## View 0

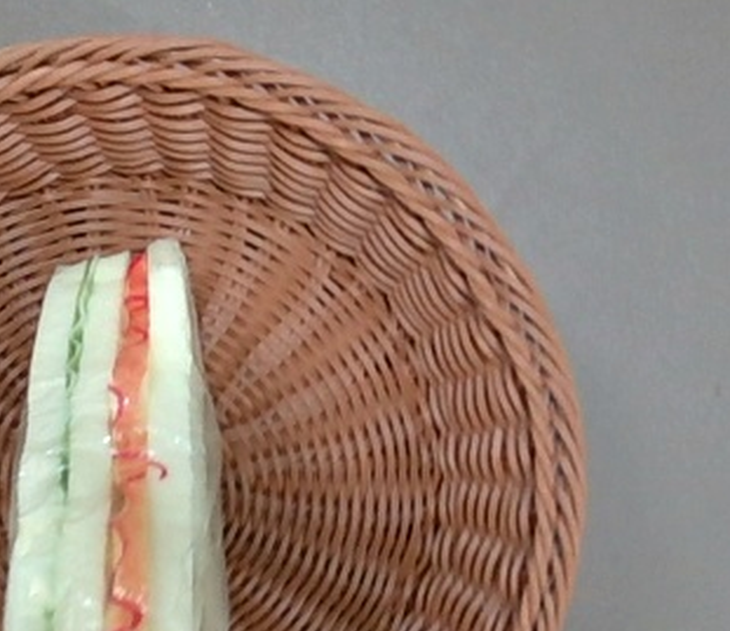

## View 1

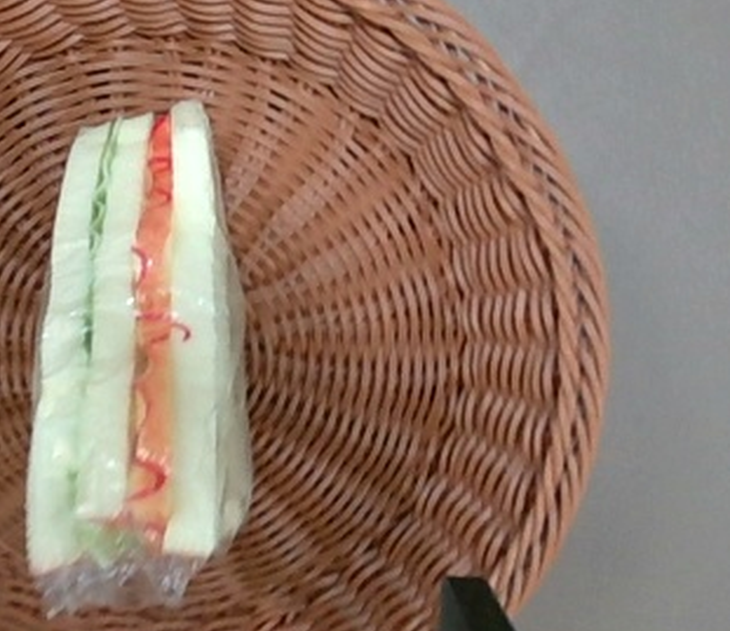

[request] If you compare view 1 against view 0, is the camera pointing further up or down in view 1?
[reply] down
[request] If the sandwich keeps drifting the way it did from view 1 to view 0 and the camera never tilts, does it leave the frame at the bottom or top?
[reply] bottom
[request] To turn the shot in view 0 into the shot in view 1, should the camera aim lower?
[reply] yes
